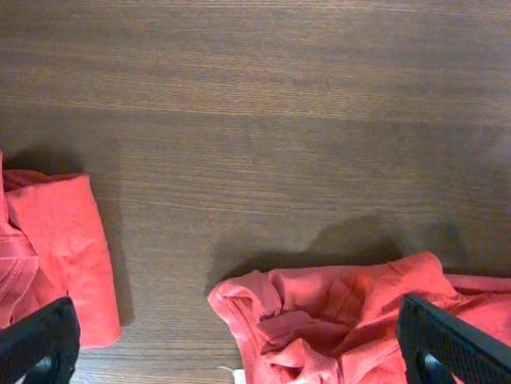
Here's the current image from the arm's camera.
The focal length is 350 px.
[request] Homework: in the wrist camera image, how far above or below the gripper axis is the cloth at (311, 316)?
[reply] down: 181mm
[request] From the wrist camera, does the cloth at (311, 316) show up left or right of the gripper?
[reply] right
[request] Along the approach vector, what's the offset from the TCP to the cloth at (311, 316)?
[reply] 176mm
